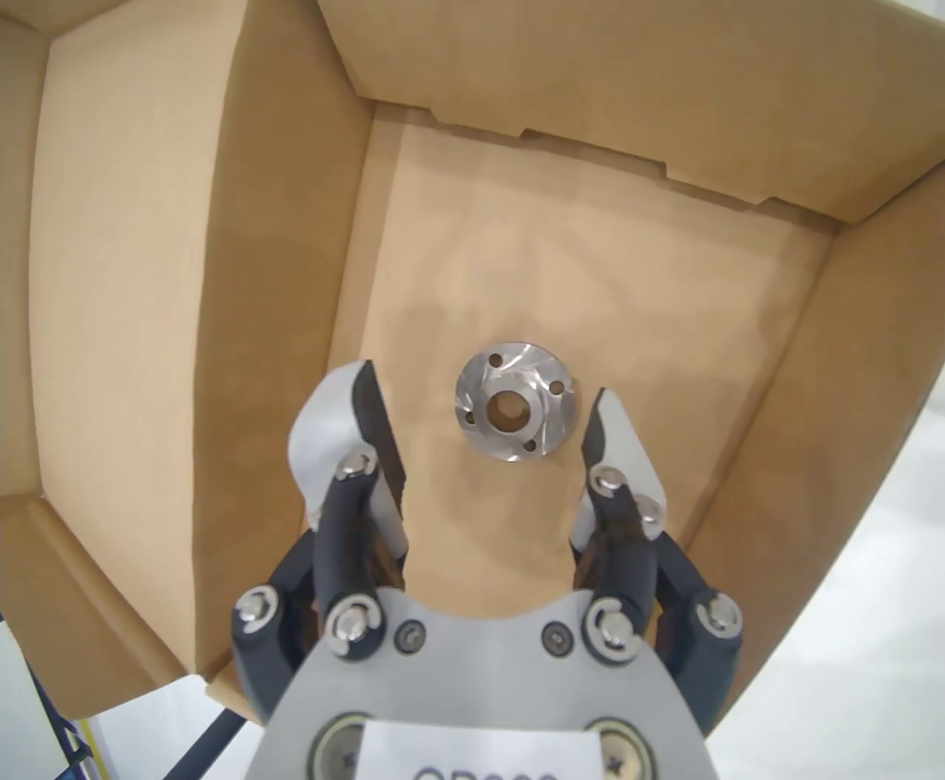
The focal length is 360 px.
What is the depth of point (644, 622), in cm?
6.1
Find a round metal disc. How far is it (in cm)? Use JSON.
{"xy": [544, 424], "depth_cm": 16.0}
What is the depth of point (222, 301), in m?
0.12
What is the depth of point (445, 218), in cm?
16.0
